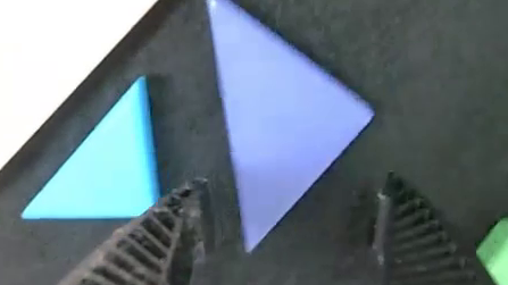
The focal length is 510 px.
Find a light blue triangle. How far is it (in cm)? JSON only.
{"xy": [107, 179], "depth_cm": 13.1}
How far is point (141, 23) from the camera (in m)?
0.122
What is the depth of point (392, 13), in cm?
12.2
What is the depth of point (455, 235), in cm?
10.5
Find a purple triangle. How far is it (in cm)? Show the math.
Location: (292, 117)
Opposite edges: (226, 120), (360, 99)
Size in pixels = √((360 - 226)² + (120 - 99)²) = 136 px
Physical size ≈ 3.3 cm
Depth = focal length · physical size / size in pixels = 510 · 3.3 / 136 = 12.4 cm
